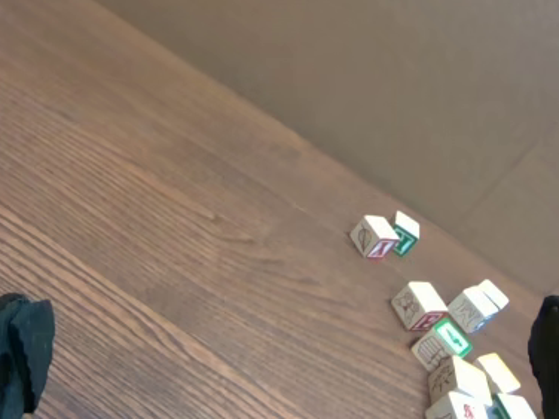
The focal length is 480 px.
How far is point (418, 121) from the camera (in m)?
0.602
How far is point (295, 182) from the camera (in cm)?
52.4
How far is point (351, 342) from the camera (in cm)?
36.6
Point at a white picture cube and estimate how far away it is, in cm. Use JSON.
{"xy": [458, 376], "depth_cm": 34.7}
